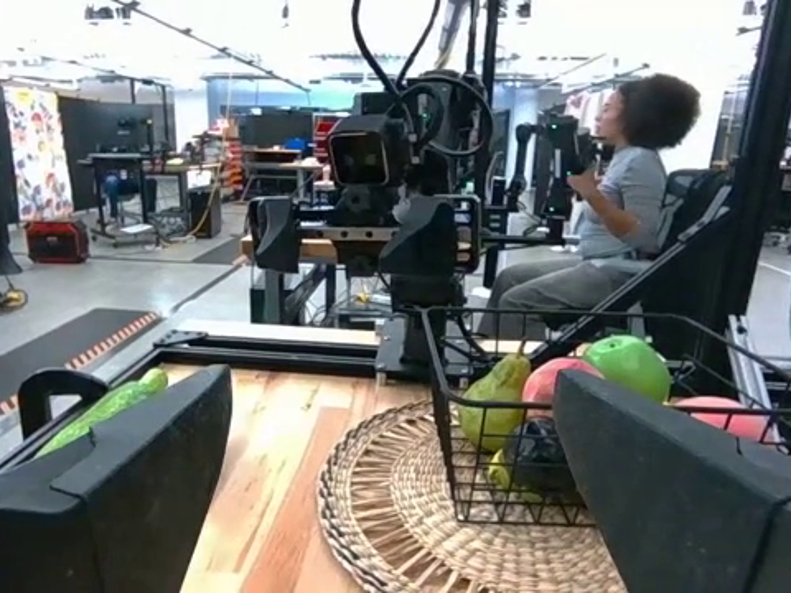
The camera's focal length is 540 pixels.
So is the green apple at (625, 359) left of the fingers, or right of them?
The answer is right.

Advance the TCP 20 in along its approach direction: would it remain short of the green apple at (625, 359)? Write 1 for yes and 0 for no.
0

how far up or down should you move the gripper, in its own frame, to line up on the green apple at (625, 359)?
Move 6.3 in down.

